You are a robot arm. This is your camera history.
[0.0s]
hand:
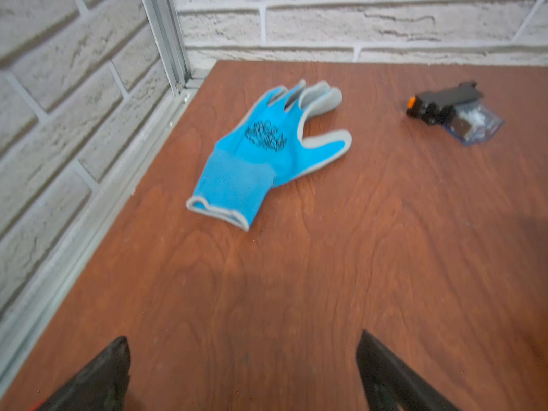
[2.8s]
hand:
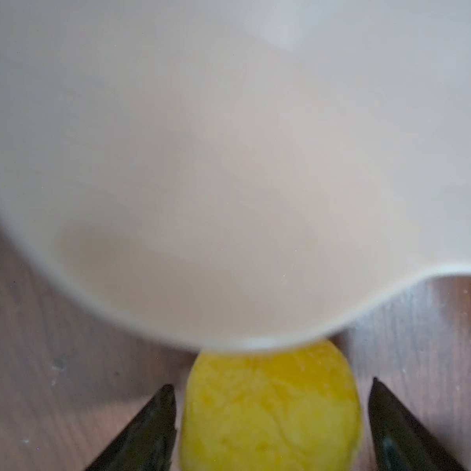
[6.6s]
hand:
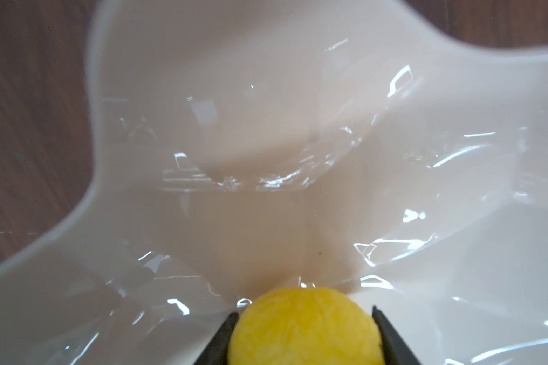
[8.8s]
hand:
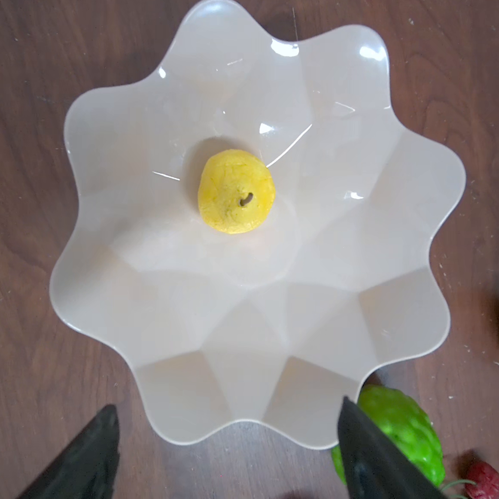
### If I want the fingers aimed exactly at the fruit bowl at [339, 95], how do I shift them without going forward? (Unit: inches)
right: 3.2 inches, up: 3.4 inches

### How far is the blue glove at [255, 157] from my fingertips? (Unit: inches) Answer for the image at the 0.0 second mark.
6.9 inches

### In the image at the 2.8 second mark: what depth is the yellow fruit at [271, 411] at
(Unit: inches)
2.6 inches

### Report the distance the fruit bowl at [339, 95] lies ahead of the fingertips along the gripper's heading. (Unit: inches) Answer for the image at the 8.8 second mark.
6.7 inches

